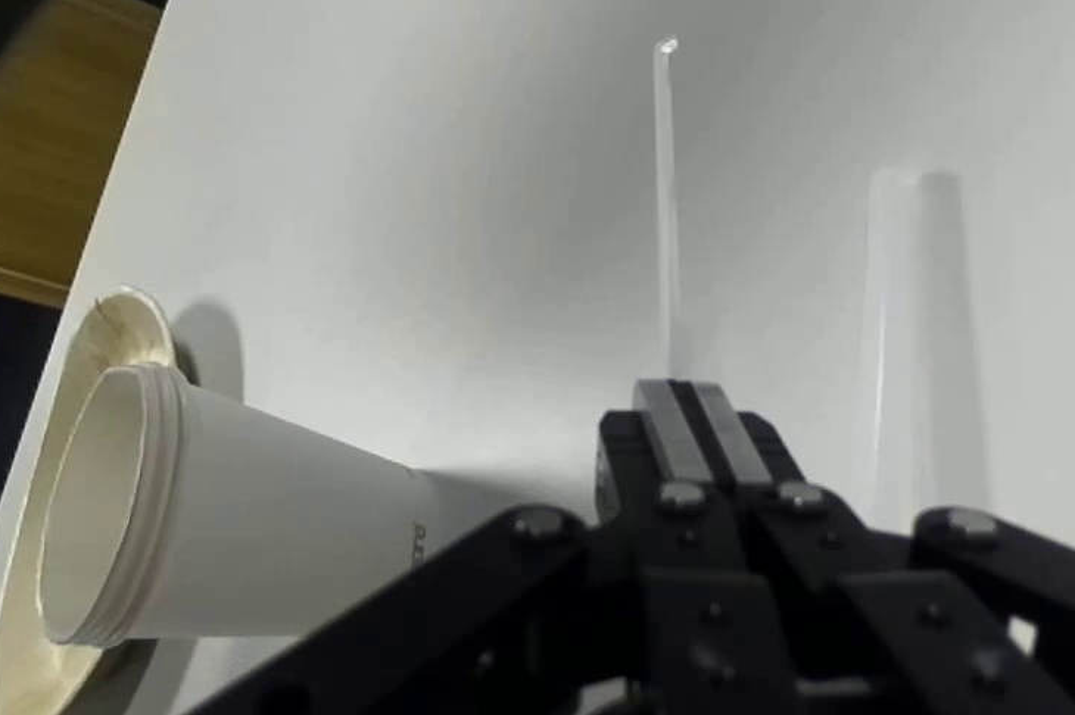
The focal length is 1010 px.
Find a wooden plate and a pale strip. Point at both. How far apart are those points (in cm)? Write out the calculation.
Wooden plate: at (24, 665), depth ≈ 56.8 cm
Pale strip: at (903, 343), depth ≈ 20.2 cm
Gap in the image plane ≈ 39.1 cm
Depth gap = 56.8 - 20.2 = 36.6 cm
Straight-line distance = √(gap in the image plane² + depth gap²) = √(39.1² + 36.6²) = 53.6 cm
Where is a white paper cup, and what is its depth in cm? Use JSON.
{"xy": [279, 518], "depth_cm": 27.2}
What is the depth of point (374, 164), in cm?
42.5
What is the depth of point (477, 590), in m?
0.108
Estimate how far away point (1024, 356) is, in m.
0.182
